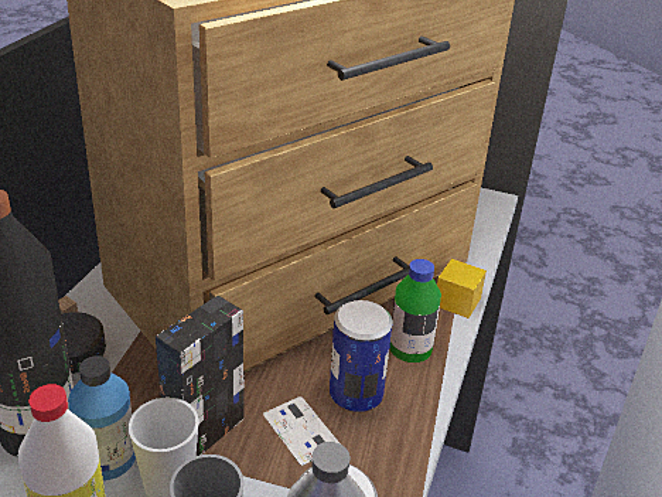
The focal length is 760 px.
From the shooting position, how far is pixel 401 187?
3.176 feet

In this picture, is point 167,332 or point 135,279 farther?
point 135,279

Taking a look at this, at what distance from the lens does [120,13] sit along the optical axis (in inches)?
29.14

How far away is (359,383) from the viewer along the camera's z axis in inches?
35.27

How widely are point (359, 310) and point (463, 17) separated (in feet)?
1.19

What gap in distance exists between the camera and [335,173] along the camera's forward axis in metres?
0.88

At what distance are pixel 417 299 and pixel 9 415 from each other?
48.1 cm

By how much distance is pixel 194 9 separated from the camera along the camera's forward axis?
0.66m

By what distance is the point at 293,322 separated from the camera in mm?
962

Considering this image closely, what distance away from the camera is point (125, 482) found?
0.83m

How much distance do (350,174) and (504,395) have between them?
3.913 feet

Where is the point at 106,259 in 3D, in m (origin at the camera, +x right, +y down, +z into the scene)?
(-0.307, 0.016, 1.039)

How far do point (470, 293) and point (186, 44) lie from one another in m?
0.55

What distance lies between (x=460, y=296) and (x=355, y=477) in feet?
1.12

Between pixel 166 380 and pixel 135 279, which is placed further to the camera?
pixel 135 279

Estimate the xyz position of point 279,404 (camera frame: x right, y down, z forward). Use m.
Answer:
(-0.062, 0.186, 0.931)

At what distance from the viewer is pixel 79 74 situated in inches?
34.99

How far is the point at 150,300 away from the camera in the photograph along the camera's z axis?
0.95m

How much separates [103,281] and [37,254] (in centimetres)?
35.2

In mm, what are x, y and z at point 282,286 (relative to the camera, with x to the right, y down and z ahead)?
(-58, 45, 914)
